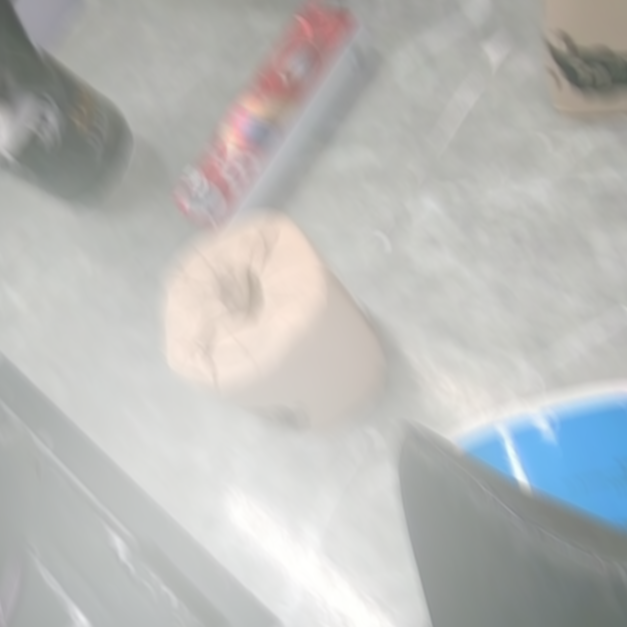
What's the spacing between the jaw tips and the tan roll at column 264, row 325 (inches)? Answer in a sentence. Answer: It measures 7.7 in.
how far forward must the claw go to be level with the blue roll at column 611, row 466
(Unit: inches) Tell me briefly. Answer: Approximately 2.0 in.
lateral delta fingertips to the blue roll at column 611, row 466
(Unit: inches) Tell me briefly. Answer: Maybe 6.2 in to the right.
